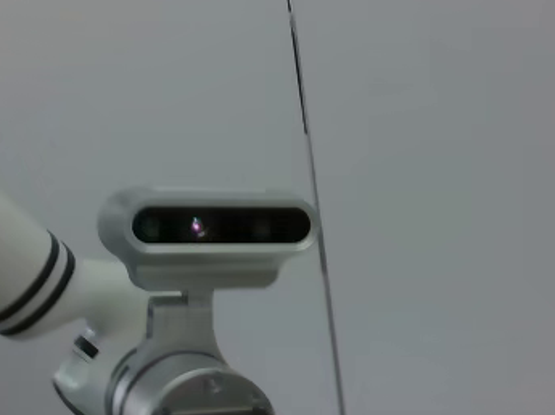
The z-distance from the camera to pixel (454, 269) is 84 centimeters.
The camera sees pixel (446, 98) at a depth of 84 centimeters.
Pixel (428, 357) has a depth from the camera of 84 centimeters.
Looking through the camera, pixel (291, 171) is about 83 centimeters away.
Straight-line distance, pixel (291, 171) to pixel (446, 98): 15 centimeters.
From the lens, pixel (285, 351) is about 83 centimeters away.
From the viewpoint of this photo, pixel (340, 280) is 84 centimeters away.
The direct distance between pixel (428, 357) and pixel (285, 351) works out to 12 centimeters.
